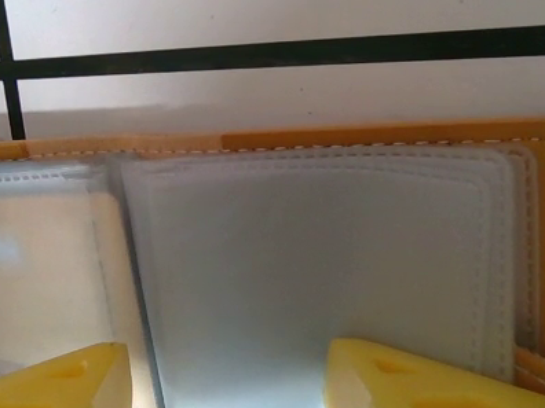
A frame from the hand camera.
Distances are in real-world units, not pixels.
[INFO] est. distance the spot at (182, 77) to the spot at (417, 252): 5 cm
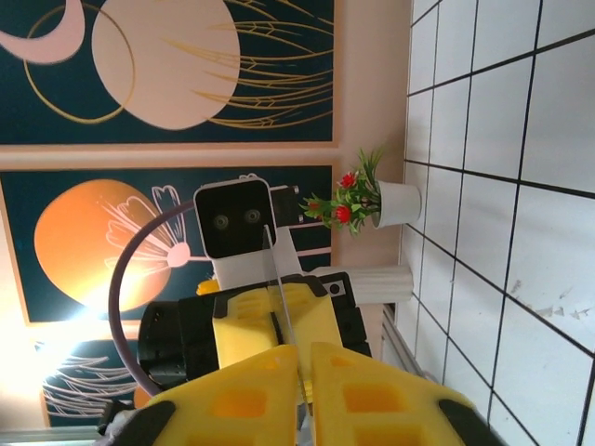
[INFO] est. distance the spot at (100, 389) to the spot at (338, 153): 70 cm
